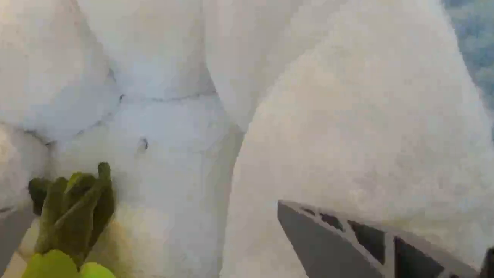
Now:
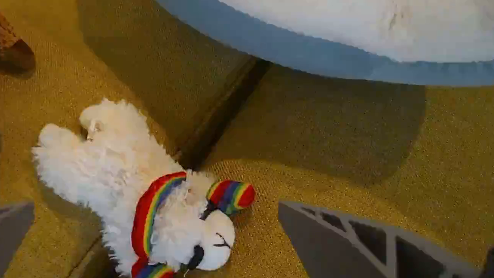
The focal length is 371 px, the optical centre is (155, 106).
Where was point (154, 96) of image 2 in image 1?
out of view
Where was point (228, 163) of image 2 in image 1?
out of view
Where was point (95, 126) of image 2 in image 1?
out of view
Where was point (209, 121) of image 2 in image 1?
out of view
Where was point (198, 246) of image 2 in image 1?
out of view
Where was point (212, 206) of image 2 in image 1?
out of view
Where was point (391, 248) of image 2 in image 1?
on the gripper
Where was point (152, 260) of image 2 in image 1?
out of view
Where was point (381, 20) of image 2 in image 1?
out of view
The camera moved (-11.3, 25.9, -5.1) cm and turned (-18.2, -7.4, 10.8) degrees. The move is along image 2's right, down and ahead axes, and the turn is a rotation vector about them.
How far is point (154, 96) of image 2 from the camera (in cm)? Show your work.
In image 1: out of view, so can't triangulate
Depth ≈ 34.9 cm
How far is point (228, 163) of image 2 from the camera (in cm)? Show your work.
In image 1: out of view, so can't triangulate
Depth ≈ 30.4 cm
